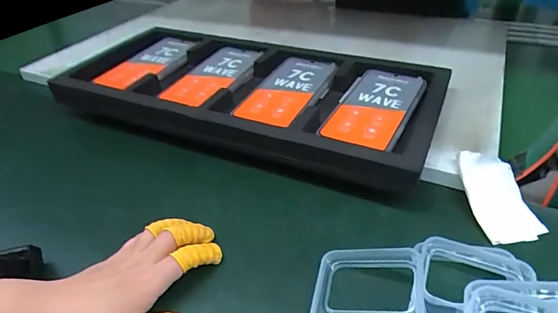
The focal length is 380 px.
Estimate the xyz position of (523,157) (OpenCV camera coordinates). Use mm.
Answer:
(238, 1, 374)

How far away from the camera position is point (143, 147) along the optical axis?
496 millimetres

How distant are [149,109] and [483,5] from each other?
1.114 m

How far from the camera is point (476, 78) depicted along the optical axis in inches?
20.59

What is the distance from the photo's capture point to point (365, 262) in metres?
0.313

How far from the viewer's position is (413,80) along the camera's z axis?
1.562ft

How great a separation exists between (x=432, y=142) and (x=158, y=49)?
0.425m

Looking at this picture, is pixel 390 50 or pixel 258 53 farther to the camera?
pixel 390 50

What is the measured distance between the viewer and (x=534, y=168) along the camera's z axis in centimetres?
35.0

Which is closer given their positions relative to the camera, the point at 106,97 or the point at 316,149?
the point at 316,149

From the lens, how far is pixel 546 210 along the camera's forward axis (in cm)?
35.3

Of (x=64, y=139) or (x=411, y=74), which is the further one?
(x=64, y=139)

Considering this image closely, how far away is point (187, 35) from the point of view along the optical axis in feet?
2.014

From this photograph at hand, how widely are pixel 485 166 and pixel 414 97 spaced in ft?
0.394

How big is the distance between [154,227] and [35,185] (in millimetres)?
324

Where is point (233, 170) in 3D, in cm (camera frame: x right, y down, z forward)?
(-5.3, 1.6, 44.4)

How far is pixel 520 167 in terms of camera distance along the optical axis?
36.8 centimetres

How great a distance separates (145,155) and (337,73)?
27.0cm

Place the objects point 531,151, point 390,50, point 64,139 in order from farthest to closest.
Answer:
point 390,50
point 64,139
point 531,151

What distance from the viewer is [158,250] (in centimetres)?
31.4

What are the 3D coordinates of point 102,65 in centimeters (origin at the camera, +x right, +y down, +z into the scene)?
(-27.1, -14.0, 59.0)

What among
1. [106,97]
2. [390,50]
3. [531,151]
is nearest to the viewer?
[531,151]

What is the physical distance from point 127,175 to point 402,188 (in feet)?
1.198
